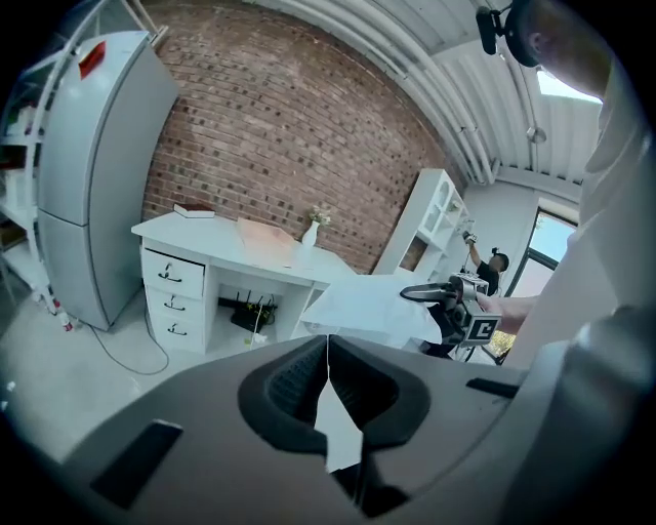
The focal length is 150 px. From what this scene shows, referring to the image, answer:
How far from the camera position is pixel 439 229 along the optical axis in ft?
5.590

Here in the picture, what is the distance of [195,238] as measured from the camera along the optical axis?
581 mm

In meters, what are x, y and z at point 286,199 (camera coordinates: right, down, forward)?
(-0.365, -0.503, 1.180)

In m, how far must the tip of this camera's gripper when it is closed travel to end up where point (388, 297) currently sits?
0.228

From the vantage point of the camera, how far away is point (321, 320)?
0.270m

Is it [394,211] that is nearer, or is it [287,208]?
[287,208]

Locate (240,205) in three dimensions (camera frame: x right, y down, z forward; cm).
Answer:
(-69.9, -42.9, 105.2)

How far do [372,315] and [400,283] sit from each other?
0.371ft

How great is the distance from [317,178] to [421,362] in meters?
1.374

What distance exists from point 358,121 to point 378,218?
991 mm

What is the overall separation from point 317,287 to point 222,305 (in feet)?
3.321

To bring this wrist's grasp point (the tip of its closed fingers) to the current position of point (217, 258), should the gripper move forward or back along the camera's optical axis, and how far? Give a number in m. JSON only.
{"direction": "forward", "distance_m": 0.458}

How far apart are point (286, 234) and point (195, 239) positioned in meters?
0.639

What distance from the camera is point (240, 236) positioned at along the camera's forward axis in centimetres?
84.5

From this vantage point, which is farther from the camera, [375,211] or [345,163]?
[375,211]

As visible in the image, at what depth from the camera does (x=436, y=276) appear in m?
2.040

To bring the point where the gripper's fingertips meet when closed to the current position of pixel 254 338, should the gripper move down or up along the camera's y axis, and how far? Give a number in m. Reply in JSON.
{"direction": "down", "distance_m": 0.585}

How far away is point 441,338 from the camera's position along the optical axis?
0.226m

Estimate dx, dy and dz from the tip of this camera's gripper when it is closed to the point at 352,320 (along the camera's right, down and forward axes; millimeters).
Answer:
(29, 54, 161)

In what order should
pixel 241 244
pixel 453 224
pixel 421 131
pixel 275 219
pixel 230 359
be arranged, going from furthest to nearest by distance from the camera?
pixel 453 224
pixel 421 131
pixel 275 219
pixel 241 244
pixel 230 359

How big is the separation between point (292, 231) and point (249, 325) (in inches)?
35.43

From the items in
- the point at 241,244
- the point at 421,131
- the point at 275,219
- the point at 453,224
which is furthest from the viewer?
the point at 453,224

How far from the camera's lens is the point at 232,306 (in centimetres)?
125.9

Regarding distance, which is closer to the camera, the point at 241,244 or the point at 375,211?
the point at 241,244

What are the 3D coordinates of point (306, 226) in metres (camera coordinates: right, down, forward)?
(-0.218, -0.314, 1.346)

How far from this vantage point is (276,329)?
4.307 feet

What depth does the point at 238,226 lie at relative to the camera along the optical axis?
951 mm
